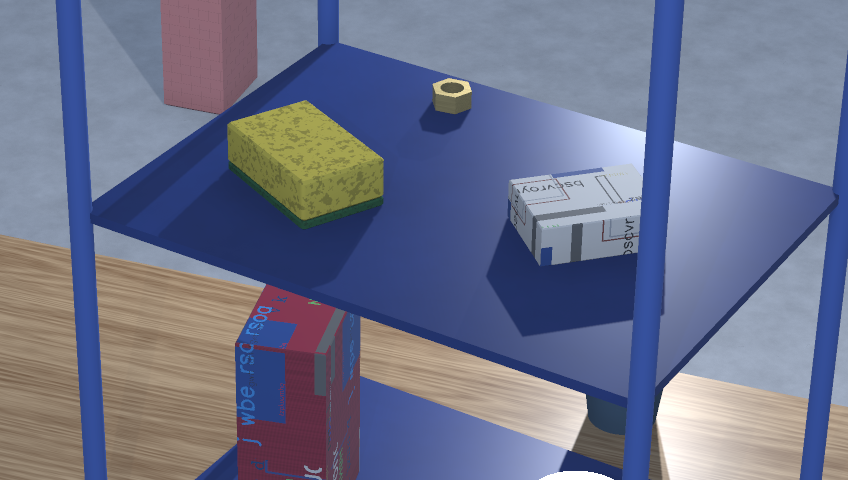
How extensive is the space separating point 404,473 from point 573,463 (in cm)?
12.8

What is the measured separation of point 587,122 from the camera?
72.04 inches

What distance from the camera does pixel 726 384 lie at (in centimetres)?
208.1

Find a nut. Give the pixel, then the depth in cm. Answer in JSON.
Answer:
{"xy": [451, 96], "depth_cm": 183.1}

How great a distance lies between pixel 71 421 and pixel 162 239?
1.243ft

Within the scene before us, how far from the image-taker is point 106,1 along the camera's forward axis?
474.2 centimetres

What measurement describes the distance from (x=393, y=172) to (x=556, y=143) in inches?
4.74

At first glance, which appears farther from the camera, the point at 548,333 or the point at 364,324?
the point at 364,324

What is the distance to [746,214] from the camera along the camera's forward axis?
1.724m

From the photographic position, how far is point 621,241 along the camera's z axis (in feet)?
5.480

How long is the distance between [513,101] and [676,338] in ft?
1.046

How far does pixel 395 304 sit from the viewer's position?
5.319 feet

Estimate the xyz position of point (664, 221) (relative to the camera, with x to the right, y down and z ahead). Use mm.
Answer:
(135, -10, 1464)

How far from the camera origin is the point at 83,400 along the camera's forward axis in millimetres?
1783

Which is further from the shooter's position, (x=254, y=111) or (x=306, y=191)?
(x=254, y=111)

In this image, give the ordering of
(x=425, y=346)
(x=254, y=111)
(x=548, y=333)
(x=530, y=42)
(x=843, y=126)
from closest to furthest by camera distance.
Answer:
(x=548, y=333) → (x=843, y=126) → (x=254, y=111) → (x=425, y=346) → (x=530, y=42)

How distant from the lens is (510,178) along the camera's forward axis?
1760 mm

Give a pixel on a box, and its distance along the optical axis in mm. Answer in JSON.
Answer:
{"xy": [298, 390], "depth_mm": 1809}

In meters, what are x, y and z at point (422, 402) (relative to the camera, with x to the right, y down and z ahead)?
(-0.001, 0.127, 2.039)
